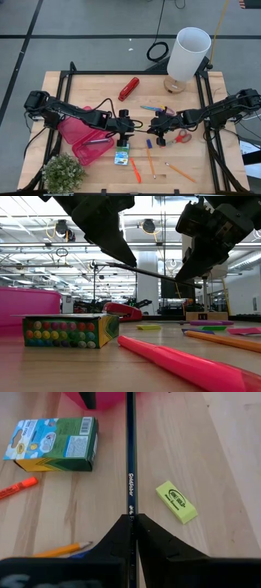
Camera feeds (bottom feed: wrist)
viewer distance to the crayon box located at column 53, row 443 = 23 cm.
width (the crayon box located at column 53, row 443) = 7 cm.
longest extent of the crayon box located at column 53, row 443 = 12 cm.
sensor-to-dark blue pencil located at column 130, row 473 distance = 11 cm.
